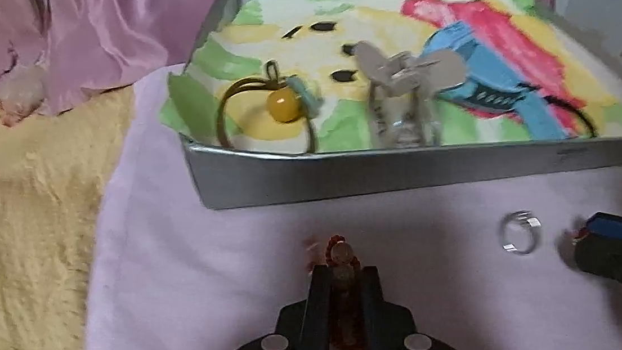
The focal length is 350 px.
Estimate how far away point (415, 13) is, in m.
0.29
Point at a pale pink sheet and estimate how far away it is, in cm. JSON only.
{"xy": [187, 280], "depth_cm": 12.5}
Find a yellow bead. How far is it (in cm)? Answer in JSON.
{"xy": [285, 105], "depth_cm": 17.3}
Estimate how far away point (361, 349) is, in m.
0.11
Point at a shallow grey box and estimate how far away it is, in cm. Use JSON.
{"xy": [231, 179], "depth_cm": 13.1}
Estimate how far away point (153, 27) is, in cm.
57.0
